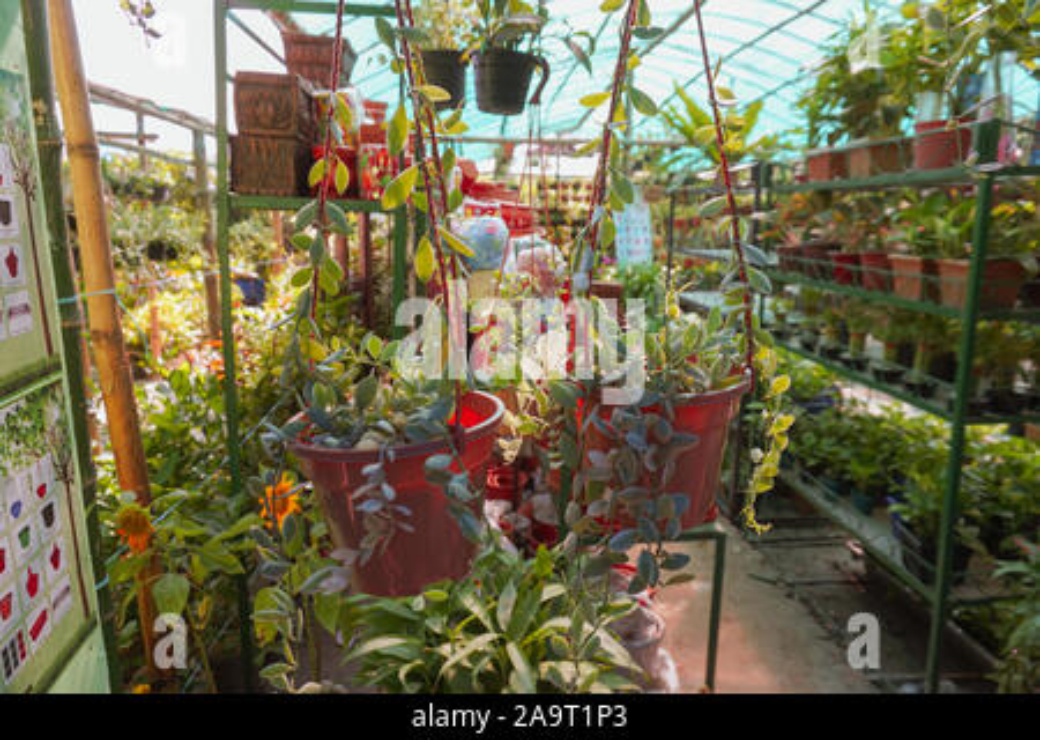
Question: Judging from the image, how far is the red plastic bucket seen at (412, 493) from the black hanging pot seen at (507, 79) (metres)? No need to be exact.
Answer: 1.1m.

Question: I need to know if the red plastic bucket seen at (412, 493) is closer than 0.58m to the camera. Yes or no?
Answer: No.

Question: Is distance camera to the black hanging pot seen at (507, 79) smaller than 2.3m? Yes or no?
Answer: Yes.

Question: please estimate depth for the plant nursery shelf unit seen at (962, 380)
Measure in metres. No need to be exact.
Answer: 2.0m.

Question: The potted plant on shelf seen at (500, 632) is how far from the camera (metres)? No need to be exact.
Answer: 1.1m.

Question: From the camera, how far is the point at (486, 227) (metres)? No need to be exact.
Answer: 1.9m.

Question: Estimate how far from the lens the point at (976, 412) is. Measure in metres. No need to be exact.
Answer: 2.0m.

